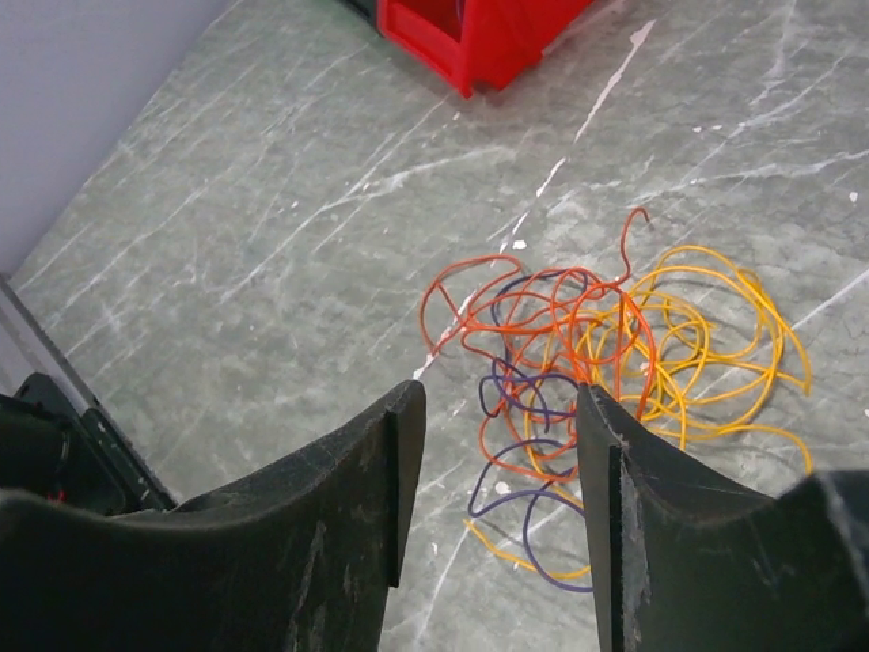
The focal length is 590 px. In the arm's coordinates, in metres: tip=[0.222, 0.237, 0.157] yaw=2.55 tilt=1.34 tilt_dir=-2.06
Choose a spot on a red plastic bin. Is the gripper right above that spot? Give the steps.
Red plastic bin: pixel (481, 48)
Going straight down, the gripper lands at: (633, 494)
Offset right in the picture ≈ -0.064 m
Offset up in the picture ≈ 0.271 m
Picture right, in the arm's axes = (cos(yaw), sin(yaw)) = (cos(2.55), sin(2.55)) = (-0.830, 0.558)
Picture up, in the arm's axes = (-sin(yaw), cos(yaw)) = (-0.558, -0.830)
Move = offset right × picture right + offset up × picture up = -0.064 × (-0.830, 0.558) + 0.271 × (-0.558, -0.830) = (-0.098, -0.261) m
Target = tip + move = (0.222, 0.237) + (-0.098, -0.261) = (0.124, -0.024) m
Length of the move = √((-0.098)² + (-0.261)²) = 0.279 m
Lined up (within 0.02 m)? 0.279 ≥ 0.02, so no
